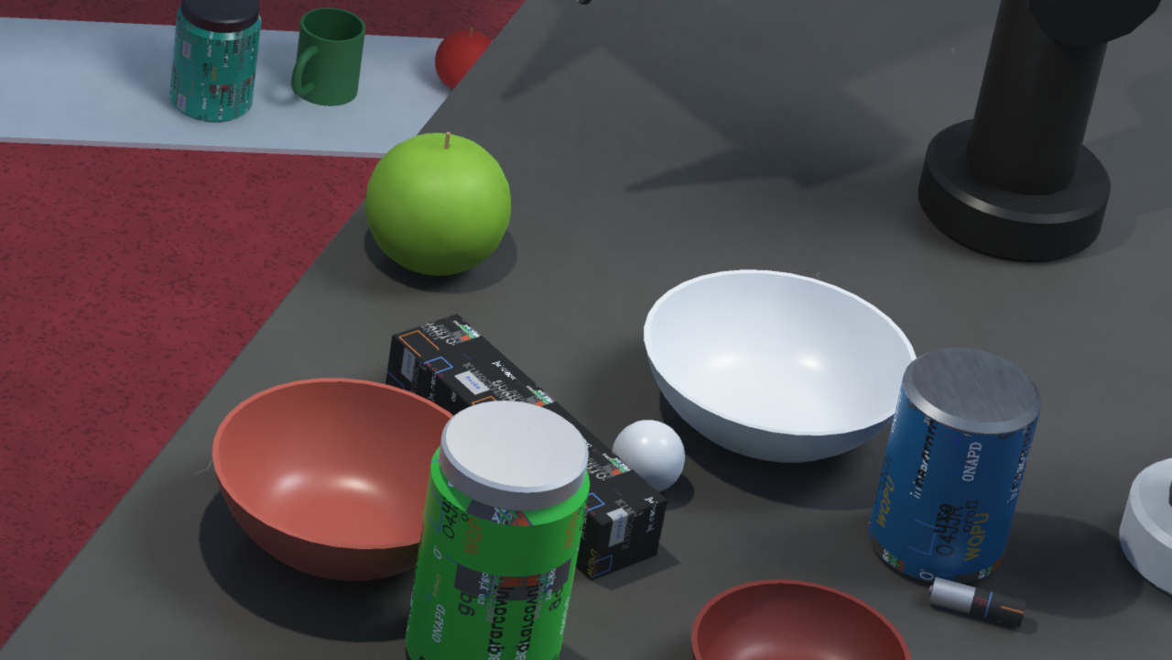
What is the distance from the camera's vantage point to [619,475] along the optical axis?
6.887 feet

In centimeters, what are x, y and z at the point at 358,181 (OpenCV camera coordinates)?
(-23.0, -14.9, 400.9)

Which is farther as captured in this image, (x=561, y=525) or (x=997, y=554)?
(x=997, y=554)

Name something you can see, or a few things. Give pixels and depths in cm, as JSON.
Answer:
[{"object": "ball", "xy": [652, 452], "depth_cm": 212.8}, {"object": "bowl", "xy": [776, 363], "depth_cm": 225.7}]

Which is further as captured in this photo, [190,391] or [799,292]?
[190,391]

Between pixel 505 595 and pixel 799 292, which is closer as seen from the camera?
pixel 505 595

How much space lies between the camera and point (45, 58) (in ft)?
13.46

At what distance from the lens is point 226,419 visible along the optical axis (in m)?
2.07

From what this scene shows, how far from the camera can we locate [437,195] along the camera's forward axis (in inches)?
88.31

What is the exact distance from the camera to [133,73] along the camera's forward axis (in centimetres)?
410.2

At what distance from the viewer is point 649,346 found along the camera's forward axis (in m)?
2.18

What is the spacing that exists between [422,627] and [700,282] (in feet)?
1.13

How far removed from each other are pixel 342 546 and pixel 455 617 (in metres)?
0.07

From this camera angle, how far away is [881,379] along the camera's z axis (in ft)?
7.31

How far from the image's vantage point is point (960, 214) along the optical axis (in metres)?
2.38

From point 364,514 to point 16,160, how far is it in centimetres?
192.8

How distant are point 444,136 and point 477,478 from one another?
1.316 feet

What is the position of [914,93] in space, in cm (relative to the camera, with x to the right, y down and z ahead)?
(21.0, -15.1, 253.4)
